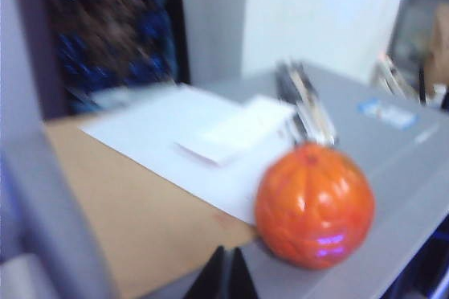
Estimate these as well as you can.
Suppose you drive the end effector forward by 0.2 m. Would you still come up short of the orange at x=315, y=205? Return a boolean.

False

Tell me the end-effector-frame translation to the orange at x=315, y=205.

Right 3.7 cm, down 6.8 cm and forward 8.7 cm

